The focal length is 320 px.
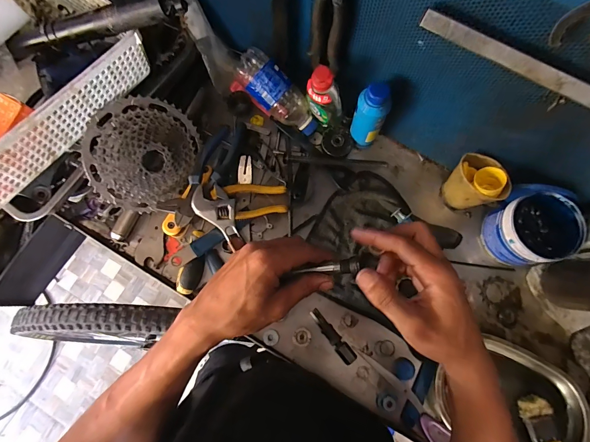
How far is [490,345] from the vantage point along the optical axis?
488mm

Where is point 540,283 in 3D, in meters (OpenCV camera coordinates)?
(0.402, 0.103, 0.524)

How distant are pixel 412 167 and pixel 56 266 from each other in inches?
32.96

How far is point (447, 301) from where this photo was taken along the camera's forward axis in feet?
0.897

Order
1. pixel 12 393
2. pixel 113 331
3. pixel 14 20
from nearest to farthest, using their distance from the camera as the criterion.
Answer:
pixel 14 20, pixel 113 331, pixel 12 393

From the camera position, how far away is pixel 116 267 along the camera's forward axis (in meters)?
1.349

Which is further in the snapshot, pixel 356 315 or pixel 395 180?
pixel 395 180

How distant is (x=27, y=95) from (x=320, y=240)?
0.477m

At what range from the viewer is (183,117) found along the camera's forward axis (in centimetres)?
51.9

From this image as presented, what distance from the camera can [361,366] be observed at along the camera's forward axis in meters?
0.493

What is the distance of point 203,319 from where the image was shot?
28.9 cm

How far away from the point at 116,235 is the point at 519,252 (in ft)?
2.066

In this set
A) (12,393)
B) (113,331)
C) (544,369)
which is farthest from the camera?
(12,393)

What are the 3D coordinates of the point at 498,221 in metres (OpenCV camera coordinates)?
(0.314, 0.002, 0.494)

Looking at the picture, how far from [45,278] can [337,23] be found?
0.829m

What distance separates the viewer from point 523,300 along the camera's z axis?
1.731 ft

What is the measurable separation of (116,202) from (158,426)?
1.074ft

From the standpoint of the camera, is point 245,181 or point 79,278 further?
point 79,278

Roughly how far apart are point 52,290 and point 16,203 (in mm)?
1106

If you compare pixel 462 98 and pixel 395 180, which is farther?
pixel 395 180

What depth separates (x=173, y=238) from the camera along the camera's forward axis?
546mm

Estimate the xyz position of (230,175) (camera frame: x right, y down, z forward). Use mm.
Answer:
(-113, -79, 557)

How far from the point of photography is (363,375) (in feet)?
1.607
